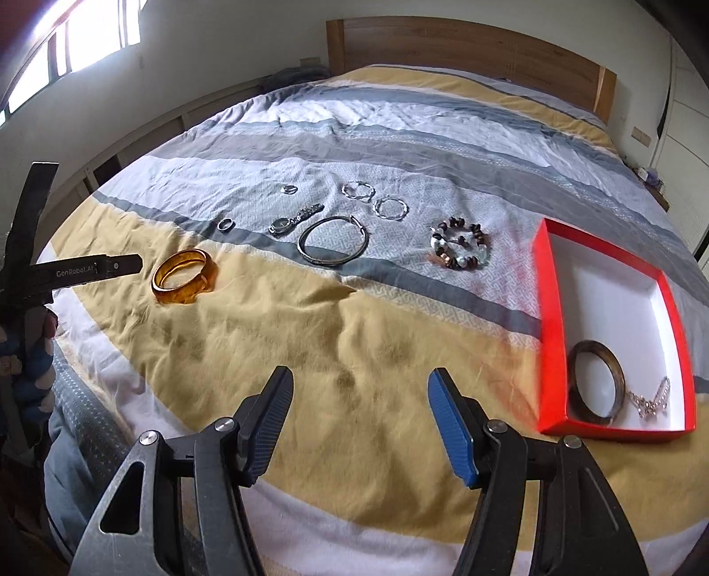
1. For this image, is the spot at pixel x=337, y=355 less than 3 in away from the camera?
no
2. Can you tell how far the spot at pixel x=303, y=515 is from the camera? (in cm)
around 12.0 cm
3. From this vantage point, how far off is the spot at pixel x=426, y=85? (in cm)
around 94.8 cm
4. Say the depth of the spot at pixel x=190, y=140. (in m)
around 0.591 m
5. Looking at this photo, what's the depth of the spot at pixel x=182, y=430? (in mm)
around 147 mm
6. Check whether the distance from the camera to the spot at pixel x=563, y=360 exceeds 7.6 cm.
yes
